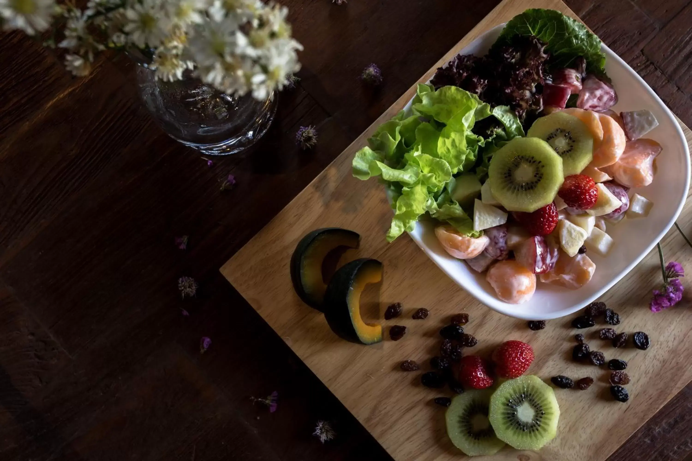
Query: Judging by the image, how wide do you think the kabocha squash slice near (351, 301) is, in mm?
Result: 43 mm
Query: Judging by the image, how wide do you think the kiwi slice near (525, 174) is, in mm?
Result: 46 mm
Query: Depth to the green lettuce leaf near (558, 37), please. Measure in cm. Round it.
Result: 48 cm
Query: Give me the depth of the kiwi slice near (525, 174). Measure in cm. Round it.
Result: 47 cm
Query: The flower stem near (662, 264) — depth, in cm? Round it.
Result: 52 cm
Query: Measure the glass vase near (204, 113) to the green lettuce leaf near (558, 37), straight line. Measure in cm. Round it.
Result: 24 cm
